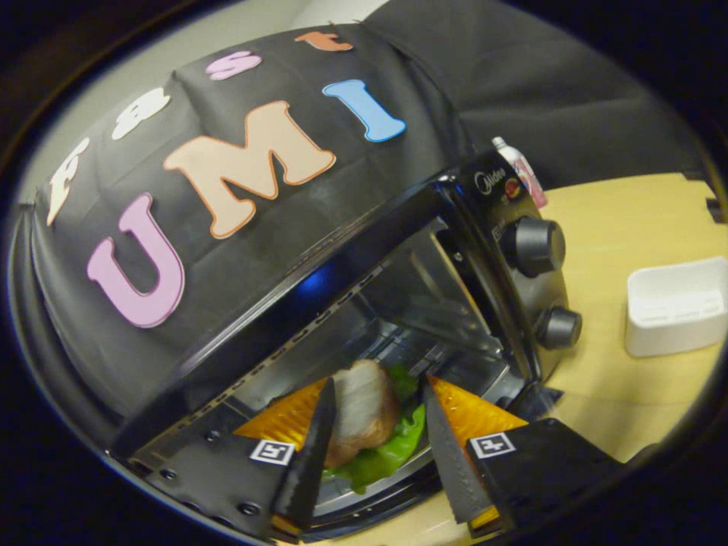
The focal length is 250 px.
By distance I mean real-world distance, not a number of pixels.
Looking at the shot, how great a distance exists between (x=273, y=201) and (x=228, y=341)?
54.7cm

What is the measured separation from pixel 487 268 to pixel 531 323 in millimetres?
56

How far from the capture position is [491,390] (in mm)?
138

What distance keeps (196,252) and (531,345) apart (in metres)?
0.614

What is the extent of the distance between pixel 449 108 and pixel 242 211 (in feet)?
2.834

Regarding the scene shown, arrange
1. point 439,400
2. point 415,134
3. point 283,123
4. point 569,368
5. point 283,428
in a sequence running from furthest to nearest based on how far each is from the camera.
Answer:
point 415,134
point 283,123
point 569,368
point 439,400
point 283,428

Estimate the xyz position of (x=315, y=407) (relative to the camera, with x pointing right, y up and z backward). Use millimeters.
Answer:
(-26, -77, -106)

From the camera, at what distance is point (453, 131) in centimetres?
74.2

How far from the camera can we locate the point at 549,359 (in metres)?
0.137

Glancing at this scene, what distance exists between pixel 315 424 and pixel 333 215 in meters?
0.558

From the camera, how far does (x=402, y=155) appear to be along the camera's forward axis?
0.652 meters

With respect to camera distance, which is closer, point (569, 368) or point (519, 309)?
point (519, 309)

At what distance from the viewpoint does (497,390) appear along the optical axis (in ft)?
0.453

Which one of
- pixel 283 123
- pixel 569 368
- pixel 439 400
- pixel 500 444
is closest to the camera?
pixel 500 444

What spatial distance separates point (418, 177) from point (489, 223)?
658 mm

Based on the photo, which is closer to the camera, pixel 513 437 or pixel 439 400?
pixel 513 437

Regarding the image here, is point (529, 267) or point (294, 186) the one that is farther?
point (294, 186)

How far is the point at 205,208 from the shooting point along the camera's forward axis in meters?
0.477

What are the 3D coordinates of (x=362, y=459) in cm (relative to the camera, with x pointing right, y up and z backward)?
(-0.3, -13.3, -11.2)

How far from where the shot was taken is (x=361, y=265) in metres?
0.083

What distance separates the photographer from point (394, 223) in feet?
0.283

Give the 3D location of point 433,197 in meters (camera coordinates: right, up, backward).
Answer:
(0.027, 0.035, -0.092)

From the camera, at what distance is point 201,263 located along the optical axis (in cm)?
48.5
